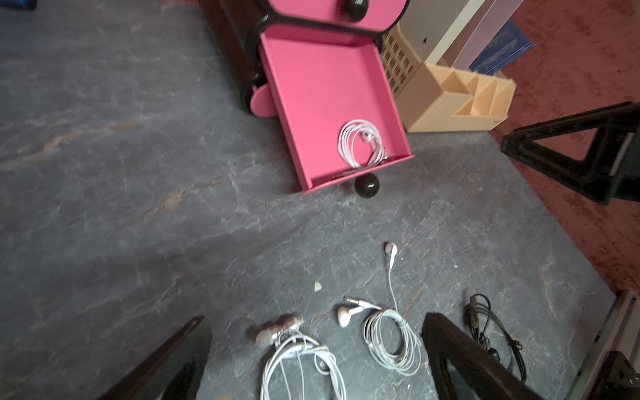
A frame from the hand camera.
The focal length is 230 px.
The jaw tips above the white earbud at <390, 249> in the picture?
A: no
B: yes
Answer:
A
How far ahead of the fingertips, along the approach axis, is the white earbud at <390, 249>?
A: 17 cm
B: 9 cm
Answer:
A
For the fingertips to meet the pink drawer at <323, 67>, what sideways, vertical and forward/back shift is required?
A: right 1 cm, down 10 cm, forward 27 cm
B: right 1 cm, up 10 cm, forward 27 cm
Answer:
B
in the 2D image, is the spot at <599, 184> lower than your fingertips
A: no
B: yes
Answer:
A
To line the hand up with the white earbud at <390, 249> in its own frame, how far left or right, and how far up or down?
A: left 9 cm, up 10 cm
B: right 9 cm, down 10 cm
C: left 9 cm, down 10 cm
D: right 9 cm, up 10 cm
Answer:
B
